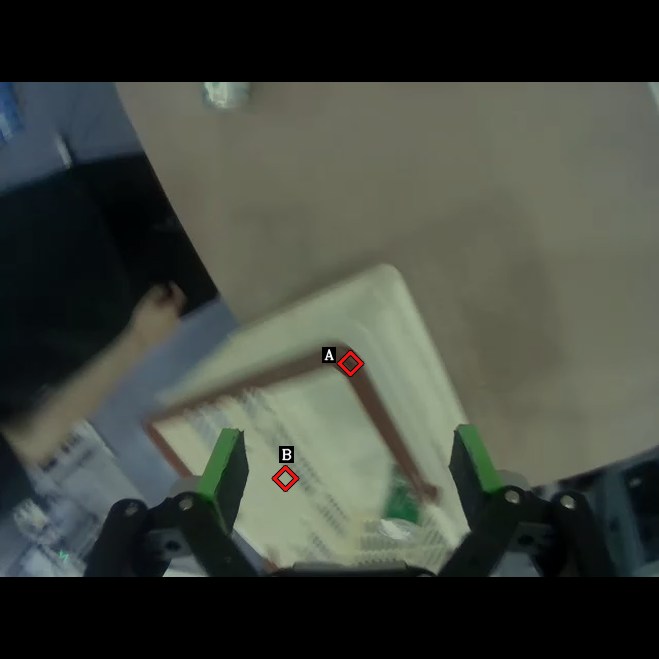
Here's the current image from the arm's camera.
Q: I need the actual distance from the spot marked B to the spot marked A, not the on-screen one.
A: Looks like 32.1 centimetres.
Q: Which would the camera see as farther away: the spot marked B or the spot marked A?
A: My answer is the spot marked B.
